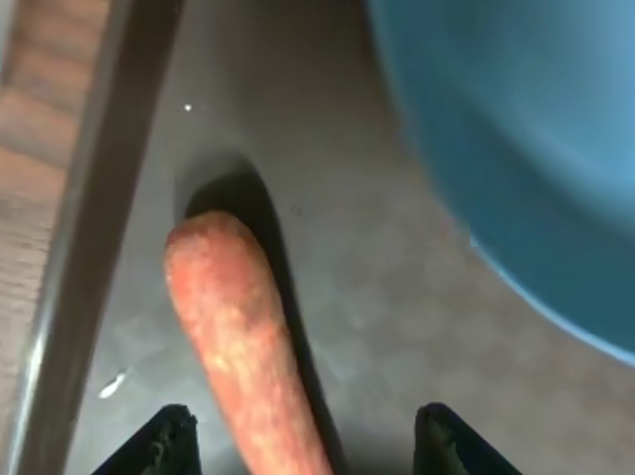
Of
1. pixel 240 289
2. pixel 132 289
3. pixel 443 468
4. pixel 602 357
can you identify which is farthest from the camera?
pixel 602 357

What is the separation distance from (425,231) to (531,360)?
55 mm

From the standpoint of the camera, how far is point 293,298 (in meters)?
0.175

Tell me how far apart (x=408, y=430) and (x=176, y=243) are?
0.316 feet

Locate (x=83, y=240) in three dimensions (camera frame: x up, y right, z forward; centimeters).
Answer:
(-0.1, -6.5, 16.3)

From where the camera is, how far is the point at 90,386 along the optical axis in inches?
6.78

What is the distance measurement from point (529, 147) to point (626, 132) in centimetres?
3.0

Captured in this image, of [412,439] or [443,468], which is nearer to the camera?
[443,468]

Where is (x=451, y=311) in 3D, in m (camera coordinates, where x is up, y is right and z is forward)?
(-0.022, 0.040, 0.181)

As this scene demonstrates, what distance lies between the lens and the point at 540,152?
6.76 inches

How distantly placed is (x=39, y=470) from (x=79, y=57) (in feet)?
0.397

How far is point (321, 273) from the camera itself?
0.571 ft

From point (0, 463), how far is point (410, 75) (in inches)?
6.34

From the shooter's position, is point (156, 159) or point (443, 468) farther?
point (156, 159)

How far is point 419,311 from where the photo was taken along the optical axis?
180mm

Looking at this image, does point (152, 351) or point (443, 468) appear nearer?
point (443, 468)

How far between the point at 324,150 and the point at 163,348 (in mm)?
74

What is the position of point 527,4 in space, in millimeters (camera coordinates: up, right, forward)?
(64, 57, 162)

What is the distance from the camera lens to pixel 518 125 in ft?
0.555

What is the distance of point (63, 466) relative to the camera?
6.93 inches

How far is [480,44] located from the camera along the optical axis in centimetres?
16.2

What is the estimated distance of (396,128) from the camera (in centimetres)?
16.9

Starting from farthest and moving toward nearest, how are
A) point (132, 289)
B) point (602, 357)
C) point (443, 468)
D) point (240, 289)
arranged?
point (602, 357) > point (132, 289) > point (240, 289) > point (443, 468)
